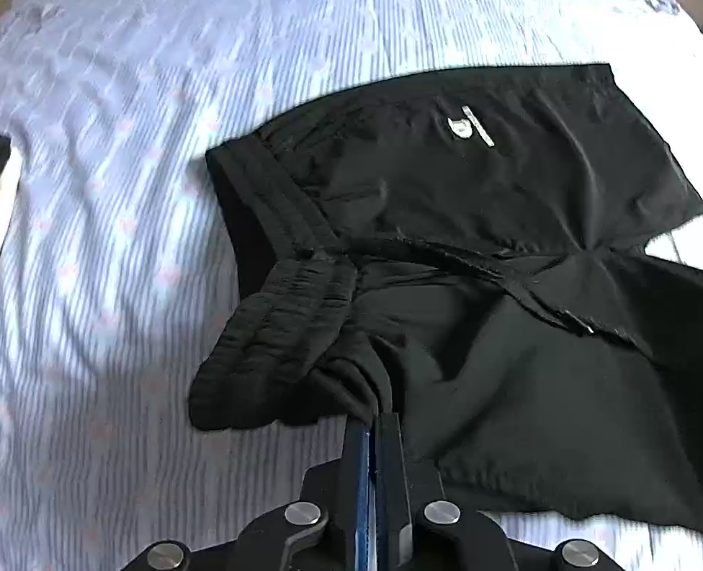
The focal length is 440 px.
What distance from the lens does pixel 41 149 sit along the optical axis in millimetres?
387

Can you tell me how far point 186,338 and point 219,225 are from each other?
0.098m

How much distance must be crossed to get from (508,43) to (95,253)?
0.542 m

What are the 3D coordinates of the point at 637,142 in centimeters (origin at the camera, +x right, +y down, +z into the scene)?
(32.9, -17.2, 41.9)

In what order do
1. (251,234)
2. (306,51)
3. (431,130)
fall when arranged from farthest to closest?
(306,51) > (431,130) > (251,234)

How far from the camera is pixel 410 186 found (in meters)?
0.368

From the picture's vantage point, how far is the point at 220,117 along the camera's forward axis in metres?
0.405

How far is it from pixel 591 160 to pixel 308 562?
0.468m

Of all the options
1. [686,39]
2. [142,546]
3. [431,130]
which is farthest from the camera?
[686,39]

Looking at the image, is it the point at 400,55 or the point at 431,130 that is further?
the point at 400,55

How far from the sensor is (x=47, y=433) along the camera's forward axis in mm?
273

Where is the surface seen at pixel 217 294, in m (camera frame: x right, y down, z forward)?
(-0.101, 0.006, 0.324)

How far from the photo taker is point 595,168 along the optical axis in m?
0.401

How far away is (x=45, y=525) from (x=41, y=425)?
0.264ft

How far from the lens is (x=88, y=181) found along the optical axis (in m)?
0.366

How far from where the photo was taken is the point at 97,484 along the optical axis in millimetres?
264

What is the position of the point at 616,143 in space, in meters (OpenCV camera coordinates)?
(0.295, -0.166, 0.419)

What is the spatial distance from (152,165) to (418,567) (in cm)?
40.4

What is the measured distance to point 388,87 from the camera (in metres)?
0.416

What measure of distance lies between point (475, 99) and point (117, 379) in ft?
1.388

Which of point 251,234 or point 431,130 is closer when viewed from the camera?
point 251,234

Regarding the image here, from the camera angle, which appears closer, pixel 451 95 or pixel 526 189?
pixel 526 189

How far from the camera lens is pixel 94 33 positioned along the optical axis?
486 millimetres
